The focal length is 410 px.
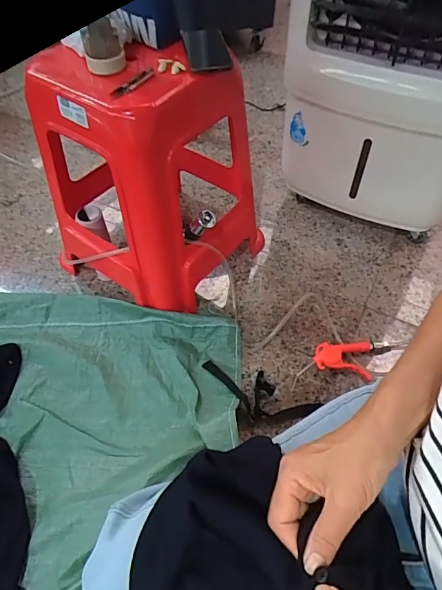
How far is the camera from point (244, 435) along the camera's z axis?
0.811 meters

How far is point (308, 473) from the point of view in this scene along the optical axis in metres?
0.317

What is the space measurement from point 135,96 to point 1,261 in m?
0.656

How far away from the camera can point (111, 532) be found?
38.7cm

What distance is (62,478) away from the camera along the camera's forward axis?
0.763 meters

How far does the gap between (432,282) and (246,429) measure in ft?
2.047

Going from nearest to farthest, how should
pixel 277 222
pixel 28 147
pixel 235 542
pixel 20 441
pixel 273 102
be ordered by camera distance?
pixel 235 542 → pixel 20 441 → pixel 277 222 → pixel 28 147 → pixel 273 102

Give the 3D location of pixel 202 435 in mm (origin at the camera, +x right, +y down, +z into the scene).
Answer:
(-35, 260, 752)

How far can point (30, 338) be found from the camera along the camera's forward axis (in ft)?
3.038

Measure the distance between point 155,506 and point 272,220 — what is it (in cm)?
91.4

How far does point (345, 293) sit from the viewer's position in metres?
1.027

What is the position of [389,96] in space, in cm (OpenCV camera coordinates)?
(33.2, -39.1, 80.1)

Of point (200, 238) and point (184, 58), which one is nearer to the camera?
point (184, 58)

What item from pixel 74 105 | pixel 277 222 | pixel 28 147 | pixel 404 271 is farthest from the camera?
pixel 28 147

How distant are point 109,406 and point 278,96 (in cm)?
134.1

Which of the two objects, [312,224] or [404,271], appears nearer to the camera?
[404,271]

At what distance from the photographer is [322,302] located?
3.303ft

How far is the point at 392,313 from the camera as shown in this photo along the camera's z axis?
3.242 feet

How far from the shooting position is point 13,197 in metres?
1.221

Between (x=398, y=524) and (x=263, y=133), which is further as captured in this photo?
(x=263, y=133)

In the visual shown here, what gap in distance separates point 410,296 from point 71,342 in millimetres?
828

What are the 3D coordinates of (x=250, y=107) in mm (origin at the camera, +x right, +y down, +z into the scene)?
(108, -691, 1499)

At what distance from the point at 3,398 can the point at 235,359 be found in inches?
19.36
